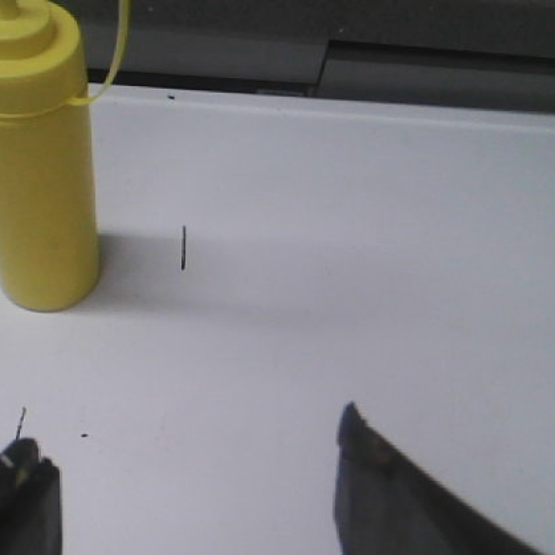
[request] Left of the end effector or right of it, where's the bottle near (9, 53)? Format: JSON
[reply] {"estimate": "left"}
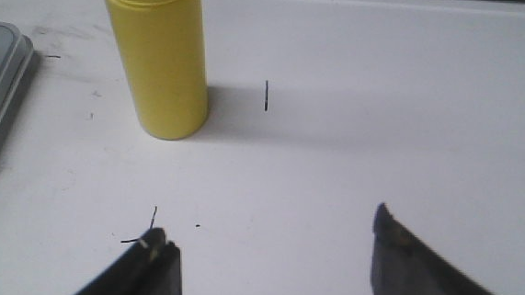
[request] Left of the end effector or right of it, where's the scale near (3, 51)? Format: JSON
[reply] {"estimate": "left"}
